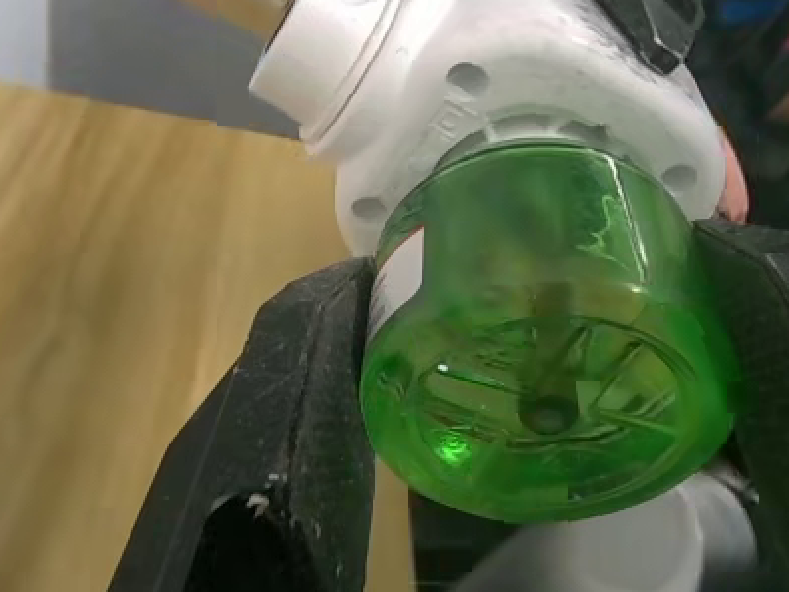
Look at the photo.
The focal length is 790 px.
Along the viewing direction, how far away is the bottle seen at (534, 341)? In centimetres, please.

Approximately 8.3 centimetres.

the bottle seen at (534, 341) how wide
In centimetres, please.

Close to 4.0 centimetres.

